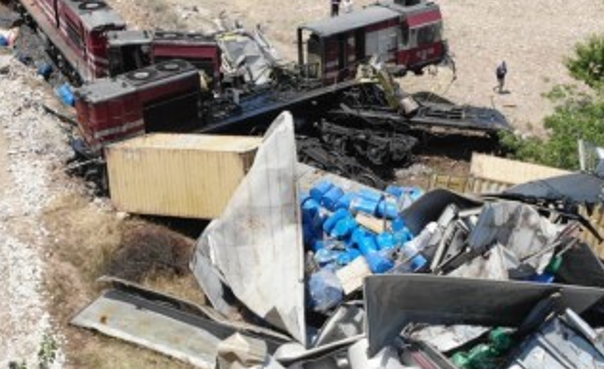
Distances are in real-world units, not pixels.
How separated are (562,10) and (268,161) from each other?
820 inches

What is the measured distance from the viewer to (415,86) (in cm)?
2955

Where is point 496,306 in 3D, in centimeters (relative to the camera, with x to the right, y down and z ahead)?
(335, 212, 1666)

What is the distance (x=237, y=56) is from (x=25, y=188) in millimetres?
7257

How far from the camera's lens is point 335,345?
16.5m

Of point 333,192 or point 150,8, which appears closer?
point 333,192

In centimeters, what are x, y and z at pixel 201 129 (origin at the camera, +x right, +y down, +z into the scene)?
(-244, -133, 2351)

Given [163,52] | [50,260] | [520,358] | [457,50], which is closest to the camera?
[520,358]

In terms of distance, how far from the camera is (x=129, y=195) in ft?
72.8

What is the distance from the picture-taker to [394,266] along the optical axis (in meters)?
18.8

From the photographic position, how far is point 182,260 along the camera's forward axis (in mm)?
21110

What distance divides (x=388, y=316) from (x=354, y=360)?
1.06 meters

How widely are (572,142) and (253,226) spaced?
9297 mm

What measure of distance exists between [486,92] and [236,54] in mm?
7662

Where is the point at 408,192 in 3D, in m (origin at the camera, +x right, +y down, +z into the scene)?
(2.34, 0.18, 21.44)

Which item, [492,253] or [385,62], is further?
[385,62]

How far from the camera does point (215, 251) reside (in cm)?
1921

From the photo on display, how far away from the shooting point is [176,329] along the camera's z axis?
18812mm

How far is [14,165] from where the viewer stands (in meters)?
24.9

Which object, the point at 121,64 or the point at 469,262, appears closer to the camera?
the point at 469,262

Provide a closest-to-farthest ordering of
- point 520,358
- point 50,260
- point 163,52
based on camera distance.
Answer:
point 520,358 < point 50,260 < point 163,52

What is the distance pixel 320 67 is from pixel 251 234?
8.16 metres

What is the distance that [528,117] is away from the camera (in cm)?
2807
